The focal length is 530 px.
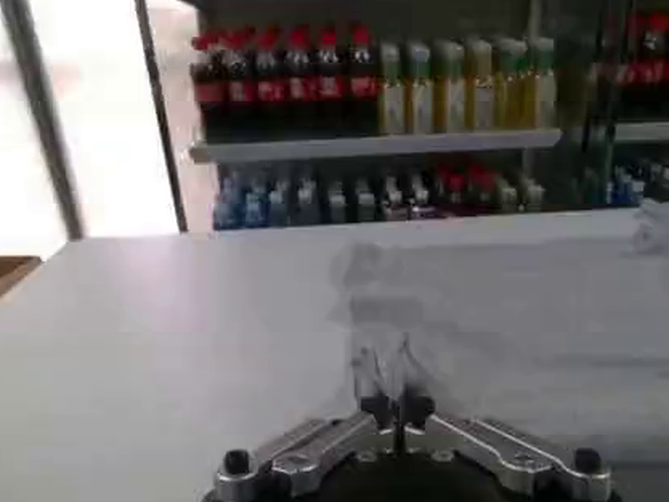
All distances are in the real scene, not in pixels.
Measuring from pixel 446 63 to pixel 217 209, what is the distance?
26.06 inches

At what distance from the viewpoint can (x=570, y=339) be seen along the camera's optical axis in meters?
0.31

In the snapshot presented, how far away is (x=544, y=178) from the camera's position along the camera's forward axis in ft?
4.54

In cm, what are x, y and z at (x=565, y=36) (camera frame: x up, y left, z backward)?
(49.3, -53.1, -120.4)

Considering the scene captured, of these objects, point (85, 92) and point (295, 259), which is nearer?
point (295, 259)

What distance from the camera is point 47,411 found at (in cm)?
31.2

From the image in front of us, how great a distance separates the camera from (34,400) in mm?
323

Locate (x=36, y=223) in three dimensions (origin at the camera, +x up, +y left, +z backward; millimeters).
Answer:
(102, 1137, -2084)

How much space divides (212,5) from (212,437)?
1460 millimetres

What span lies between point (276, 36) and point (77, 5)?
88.8 cm

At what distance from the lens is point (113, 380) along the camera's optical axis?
336mm

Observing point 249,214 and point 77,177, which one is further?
point 77,177

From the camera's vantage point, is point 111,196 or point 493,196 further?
point 111,196

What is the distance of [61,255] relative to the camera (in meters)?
0.53

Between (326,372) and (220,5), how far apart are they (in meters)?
1.42

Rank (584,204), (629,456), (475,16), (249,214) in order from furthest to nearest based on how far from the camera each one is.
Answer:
(475,16) > (249,214) > (584,204) > (629,456)

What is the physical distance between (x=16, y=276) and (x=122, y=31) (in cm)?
88.2

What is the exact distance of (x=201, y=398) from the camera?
0.31m

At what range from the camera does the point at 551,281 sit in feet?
1.31

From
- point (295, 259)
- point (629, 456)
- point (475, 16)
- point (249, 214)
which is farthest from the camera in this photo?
point (475, 16)

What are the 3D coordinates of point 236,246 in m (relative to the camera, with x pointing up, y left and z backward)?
(0.004, 0.095, -0.524)

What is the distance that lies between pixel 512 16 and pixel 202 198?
40.55 inches

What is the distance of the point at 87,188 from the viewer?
202.1 centimetres
